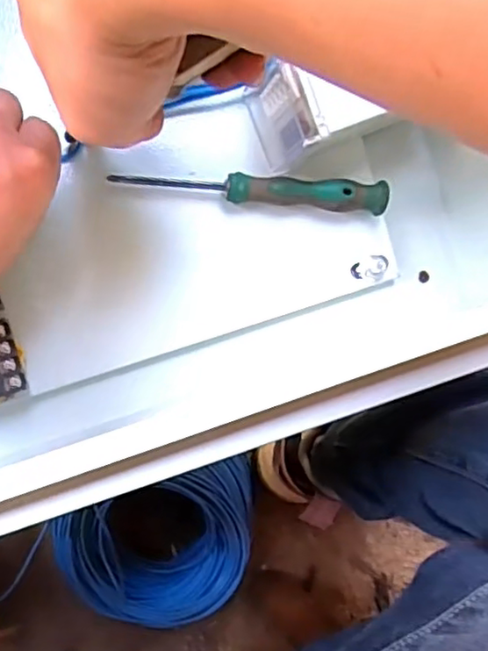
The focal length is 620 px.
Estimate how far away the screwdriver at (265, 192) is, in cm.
35.6
